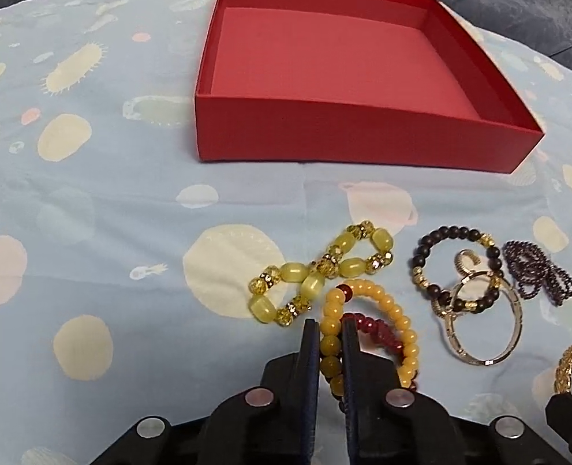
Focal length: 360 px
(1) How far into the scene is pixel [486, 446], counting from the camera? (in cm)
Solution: 5.6 centimeters
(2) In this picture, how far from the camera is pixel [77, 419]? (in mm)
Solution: 128 millimeters
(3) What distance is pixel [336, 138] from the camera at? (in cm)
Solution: 20.5 centimeters
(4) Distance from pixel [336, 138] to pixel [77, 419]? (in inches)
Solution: 8.1 inches
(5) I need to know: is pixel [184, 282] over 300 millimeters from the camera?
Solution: no
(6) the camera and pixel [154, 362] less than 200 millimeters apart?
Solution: yes
